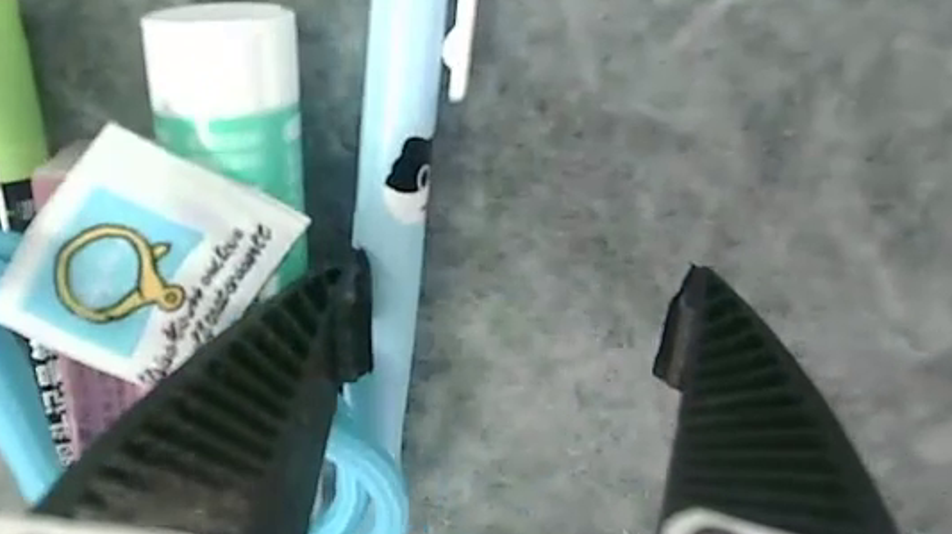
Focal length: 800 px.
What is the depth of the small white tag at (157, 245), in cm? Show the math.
True size ≈ 2.9 cm
Edge pixels: (88, 364), (202, 168)
Apparent size = √((202 - 88)² + (364 - 168)²) = 227 px
Depth = focal length · true size / apparent size = 800 · 2.9 / 227 = 10.2 cm
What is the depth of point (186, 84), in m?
0.105
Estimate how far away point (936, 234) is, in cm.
13.2
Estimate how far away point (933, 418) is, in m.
0.143
